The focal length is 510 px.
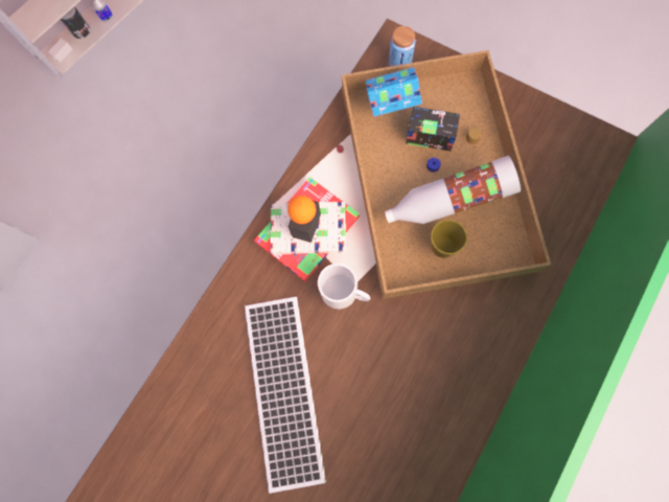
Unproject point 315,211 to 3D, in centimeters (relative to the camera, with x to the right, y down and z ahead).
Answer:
(-4.4, -8.9, 115.0)

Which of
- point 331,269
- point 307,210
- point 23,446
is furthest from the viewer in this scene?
point 23,446

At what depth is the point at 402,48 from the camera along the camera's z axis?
131.9 cm

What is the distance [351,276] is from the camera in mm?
1226

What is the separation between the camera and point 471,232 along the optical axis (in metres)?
1.298

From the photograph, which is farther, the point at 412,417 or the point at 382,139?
the point at 382,139

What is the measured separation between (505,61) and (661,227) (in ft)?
5.155

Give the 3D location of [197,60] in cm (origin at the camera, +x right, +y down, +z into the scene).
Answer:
(-62.3, -86.4, 229.1)

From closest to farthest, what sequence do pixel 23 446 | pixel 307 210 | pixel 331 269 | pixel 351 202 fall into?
pixel 307 210, pixel 331 269, pixel 351 202, pixel 23 446

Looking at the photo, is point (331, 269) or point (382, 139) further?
point (382, 139)

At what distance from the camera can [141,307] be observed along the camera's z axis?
2003mm

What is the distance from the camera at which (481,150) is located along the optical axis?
135.7cm

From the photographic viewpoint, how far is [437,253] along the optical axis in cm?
124.7

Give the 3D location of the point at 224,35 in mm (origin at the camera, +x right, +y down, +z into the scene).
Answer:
(-506, -990, 2320)

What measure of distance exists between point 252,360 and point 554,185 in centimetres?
89.6

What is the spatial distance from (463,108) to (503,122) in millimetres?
125

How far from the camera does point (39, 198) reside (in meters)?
2.142

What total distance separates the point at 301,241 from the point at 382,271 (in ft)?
0.711

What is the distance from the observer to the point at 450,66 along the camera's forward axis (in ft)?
4.541

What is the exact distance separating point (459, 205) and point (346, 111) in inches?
17.20

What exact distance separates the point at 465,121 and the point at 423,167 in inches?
7.07

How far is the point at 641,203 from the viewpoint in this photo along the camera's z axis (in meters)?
1.051
